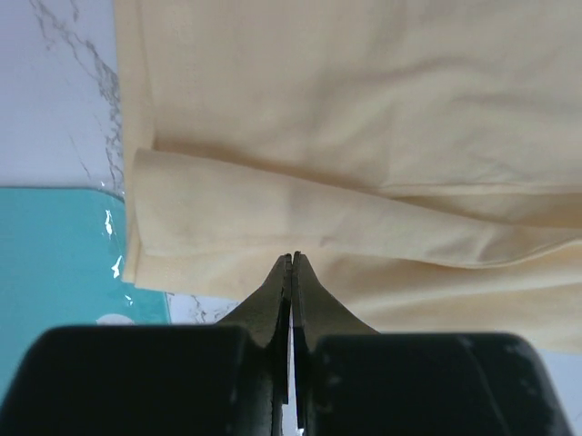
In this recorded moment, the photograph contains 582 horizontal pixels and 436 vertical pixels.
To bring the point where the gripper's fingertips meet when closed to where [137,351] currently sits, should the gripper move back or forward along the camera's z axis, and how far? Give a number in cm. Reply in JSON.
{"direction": "back", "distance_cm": 11.7}

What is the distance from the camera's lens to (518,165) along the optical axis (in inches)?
6.89

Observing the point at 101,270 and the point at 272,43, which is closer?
the point at 272,43

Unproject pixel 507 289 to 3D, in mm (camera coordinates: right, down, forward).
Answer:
(112, 37, 186)

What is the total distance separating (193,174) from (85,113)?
2.67 inches

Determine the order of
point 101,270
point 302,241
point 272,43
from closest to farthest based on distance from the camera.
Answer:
point 272,43
point 302,241
point 101,270

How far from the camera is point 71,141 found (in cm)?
18.1

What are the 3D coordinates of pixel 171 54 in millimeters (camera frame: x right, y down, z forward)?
(-58, -77, 164)

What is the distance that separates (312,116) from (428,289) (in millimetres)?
112

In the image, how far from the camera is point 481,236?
0.180m

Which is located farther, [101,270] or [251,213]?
[101,270]

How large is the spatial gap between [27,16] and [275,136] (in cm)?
12.3

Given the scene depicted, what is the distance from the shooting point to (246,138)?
178 mm

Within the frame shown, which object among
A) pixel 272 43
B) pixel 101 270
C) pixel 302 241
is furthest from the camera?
pixel 101 270

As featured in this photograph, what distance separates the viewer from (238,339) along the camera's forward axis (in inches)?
1.42

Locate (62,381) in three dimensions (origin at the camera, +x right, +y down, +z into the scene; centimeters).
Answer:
(-2.1, 1.4, 3.1)

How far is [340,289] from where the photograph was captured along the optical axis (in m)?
0.210

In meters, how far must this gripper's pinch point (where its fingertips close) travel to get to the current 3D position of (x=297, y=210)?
0.038

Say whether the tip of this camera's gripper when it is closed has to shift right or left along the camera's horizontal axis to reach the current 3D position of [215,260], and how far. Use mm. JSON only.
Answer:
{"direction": "left", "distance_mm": 45}

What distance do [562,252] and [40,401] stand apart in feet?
0.682

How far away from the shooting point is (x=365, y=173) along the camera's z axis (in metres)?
0.182

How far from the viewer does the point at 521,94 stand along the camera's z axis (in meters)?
0.164

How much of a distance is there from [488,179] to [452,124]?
0.035 m

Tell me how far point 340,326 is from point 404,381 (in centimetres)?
4.8

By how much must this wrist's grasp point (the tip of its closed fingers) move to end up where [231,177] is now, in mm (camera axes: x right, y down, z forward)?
(-28, -38, 17)

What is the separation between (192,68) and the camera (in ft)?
0.544
